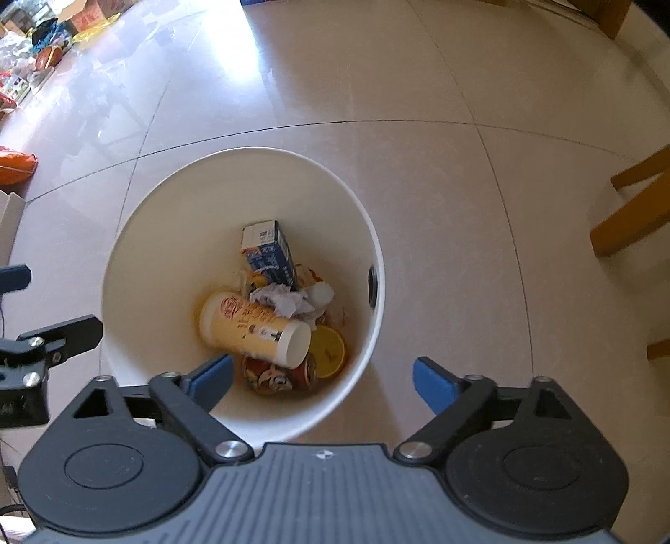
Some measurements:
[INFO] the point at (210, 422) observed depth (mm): 68
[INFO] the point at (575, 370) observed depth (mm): 440
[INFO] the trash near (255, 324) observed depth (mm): 347
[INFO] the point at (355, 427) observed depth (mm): 443
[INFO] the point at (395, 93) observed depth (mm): 607
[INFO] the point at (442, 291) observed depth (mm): 490
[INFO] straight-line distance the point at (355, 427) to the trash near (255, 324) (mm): 229
